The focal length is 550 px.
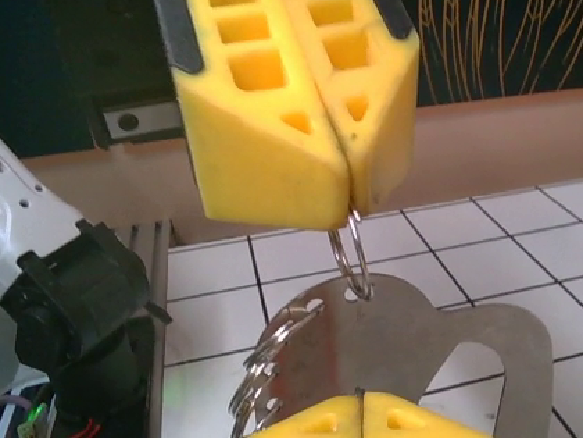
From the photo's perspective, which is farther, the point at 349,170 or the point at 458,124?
the point at 458,124

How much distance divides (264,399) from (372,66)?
70 mm

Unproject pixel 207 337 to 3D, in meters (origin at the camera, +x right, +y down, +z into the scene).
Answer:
(-0.079, 0.112, 0.532)

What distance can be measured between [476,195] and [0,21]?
25.30 inches

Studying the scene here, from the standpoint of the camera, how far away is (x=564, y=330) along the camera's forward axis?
48.2cm

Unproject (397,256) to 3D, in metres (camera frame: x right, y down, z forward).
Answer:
(0.122, 0.043, 0.619)

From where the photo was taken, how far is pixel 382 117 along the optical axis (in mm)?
101

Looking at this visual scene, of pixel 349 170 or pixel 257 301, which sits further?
pixel 257 301

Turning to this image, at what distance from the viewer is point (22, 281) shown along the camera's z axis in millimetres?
377

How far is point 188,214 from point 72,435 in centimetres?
37.1

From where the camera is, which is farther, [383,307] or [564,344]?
[564,344]

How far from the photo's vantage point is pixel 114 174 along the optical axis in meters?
0.716

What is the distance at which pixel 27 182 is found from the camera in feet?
1.316

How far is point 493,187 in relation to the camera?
80.0cm

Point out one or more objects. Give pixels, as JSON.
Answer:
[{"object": "keyring", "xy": [353, 257]}, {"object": "flat silvery metal plate", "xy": [461, 352]}]

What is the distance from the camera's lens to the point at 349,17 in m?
0.120

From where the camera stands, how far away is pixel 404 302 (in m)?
0.111

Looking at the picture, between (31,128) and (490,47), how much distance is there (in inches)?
23.12
